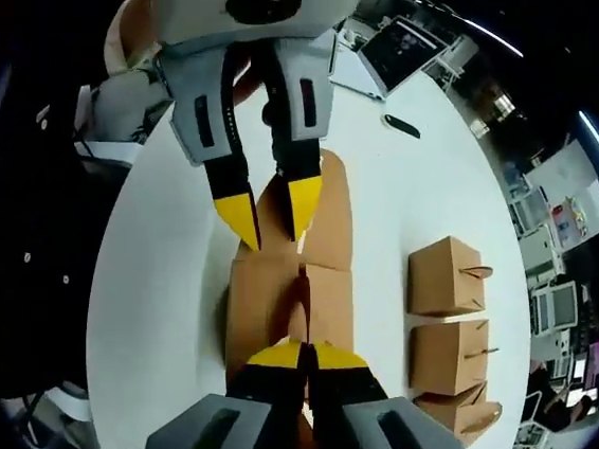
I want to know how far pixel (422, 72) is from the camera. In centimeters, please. 110.4 cm or so.
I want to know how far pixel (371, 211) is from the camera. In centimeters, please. 32.9 cm or so.
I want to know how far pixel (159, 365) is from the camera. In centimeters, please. 15.8 cm or so.
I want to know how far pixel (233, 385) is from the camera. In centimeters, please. 5.9 cm or so.
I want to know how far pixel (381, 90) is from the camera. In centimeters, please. 51.2 cm or so.
